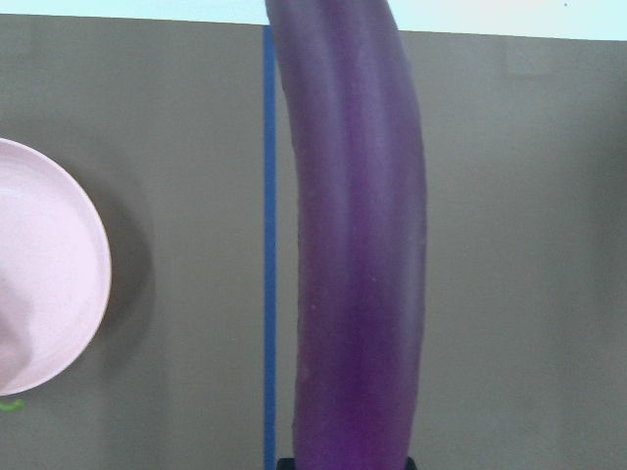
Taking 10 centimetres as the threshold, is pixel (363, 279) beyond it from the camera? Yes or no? no
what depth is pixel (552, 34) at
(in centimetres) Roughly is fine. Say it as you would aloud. thirty-eight centimetres
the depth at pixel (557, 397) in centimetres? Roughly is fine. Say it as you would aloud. thirty-eight centimetres
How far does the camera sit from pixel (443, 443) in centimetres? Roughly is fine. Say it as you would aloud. thirty-eight centimetres
